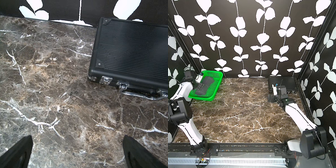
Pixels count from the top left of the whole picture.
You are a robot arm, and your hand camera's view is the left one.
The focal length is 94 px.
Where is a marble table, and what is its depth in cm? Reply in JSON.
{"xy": [45, 87], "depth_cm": 29.6}
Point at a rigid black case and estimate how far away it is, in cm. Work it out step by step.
Location: (146, 53)
Opposite edges: (148, 99), (157, 25)
Span in pixels = √((157 − 148)² + (99 − 25)²) = 75 px
True span ≈ 21.5 cm
Distance = focal length × true span ÷ span in pixels = 94 × 21.5 ÷ 75 = 26.9 cm
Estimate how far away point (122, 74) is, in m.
0.24
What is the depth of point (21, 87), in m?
0.30
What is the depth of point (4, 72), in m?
0.32
